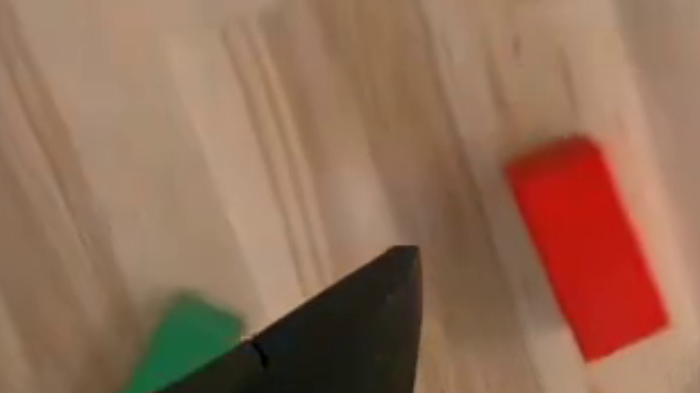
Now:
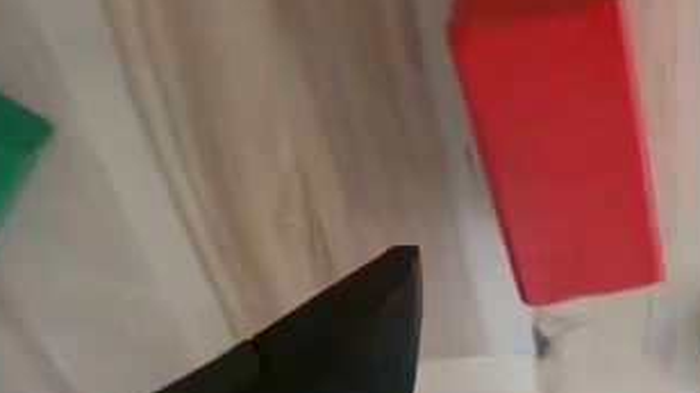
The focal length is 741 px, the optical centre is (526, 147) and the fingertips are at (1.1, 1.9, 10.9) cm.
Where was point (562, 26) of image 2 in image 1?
[578, 170]
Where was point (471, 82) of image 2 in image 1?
[530, 216]
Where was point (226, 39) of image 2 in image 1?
[362, 239]
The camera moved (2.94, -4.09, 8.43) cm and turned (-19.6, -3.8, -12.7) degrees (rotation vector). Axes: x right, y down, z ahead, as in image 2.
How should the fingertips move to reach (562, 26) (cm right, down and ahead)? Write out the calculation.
Match in image 1: (578, 170)
Lens distortion: small
Without the rotation = (578, 170) rotated by (19.6, 3.8, 12.7) degrees = (654, -72)
Parallax in y = -72 − 26 = -98 px
Pixels from centre = -72 − 147 = -219 px
Depth = (focal length × move down − pixels from centre × move ahead) / parallax = (741 × (-4.09) − (-219) × 8.43) / (-98) = (-3030.69 − (-1846.17)) / (-98) = -1184.52 / (-98) = 12.1 cm
Right of the camera = (x − centre x) × depth / focal length = (562 − 526) × 12.1 / 741 = 0.6 cm
Down from the camera = (y − centre y) × depth / focal length = (26 − 147) × 12.1 / 741 = -2.0 cm
From the fingertips = (right, down, depth) − fingertips = (0.6, -2.0, 12.1) − (1.1, 1.9, 10.9) = (-0.5, -3.9, 1.2) cm
Would closing now pinch that exact spot? no
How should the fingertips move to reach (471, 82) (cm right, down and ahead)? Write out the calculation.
Match in image 1: (530, 216)
Lens distortion: small
Without the rotation = (530, 216) rotated by (19.6, 3.8, 12.7) degrees = (593, -35)
Parallax in x = 593 − 471 = 122 px
Pixels from centre = 593 − 526 = 67 px
Depth = (focal length × move right − pixels from centre × move ahead) / parallax = (741 × 2.94 − 67 × 8.43) / 122 = (2178.54 − 564.81) / 122 = 1613.73 / 122 = 13.2 cm
Right of the camera = (x − centre x) × depth / focal length = (471 − 526) × 13.2 / 741 = -1.0 cm
Down from the camera = (y − centre y) × depth / focal length = (82 − 147) × 13.2 / 741 = -1.2 cm
From the fingertips = (right, down, depth) − fingertips = (-1.0, -1.2, 13.2) − (1.1, 1.9, 10.9) = (-2.1, -3.1, 2.3) cm
Would closing now pinch that exact spot? no
